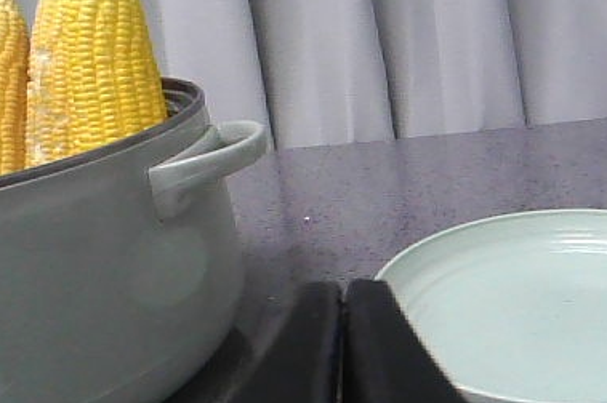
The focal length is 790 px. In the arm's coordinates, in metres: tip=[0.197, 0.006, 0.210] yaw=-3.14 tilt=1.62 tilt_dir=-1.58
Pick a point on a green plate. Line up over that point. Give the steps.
Green plate: at (599, 309)
Where the gripper would land: below the picture
Gap right in the picture ≈ 0.112 m
Gap up in the picture ≈ 0.254 m
Picture right, in the arm's axes = (cos(yaw), sin(yaw)) = (cos(-3.14), sin(-3.14)) = (-1.000, -0.002)
Picture up, in the arm's axes = (-sin(yaw), cos(yaw)) = (0.002, -1.000)
Move = gap right × picture right + gap up × picture up = 0.112 × (-1.000, -0.002) + 0.254 × (0.002, -1.000) = (-0.111, -0.254) m
Target = tip + move = (0.197, 0.006) + (-0.111, -0.254) = (0.086, -0.248) m
Length of the move = √((-0.111)² + (-0.254)²) = 0.277 m
Lined up already (within 0.02 m)? 0.277 ≥ 0.02, so no
